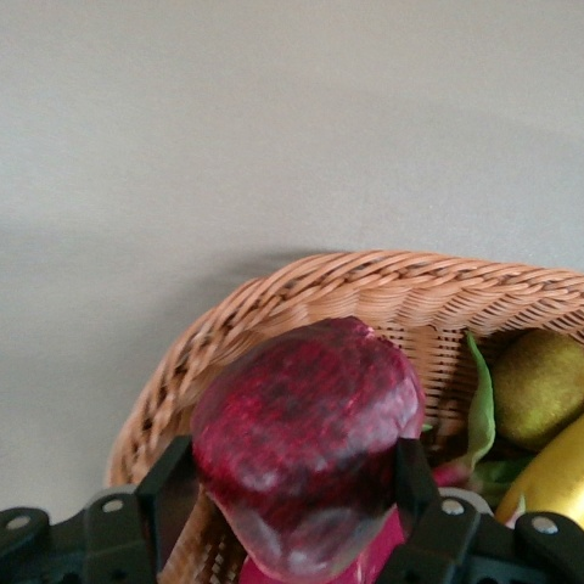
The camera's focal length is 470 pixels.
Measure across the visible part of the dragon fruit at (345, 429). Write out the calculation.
Real size ≈ 7.2 cm
Edge pixels: (220, 510), (419, 382)
Size in the image = sqrt((419 - 220)^2 + (510 - 382)^2) = 237 px
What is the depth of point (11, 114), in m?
0.23
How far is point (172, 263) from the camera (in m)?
0.26
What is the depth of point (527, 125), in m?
0.28
